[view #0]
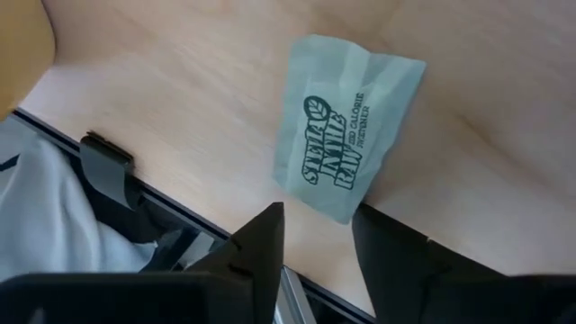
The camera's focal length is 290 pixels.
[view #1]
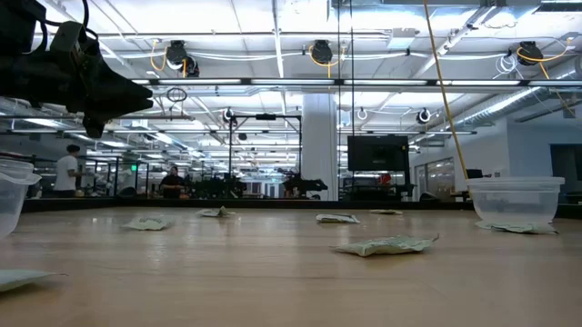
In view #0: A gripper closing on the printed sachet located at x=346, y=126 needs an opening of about 35 mm.
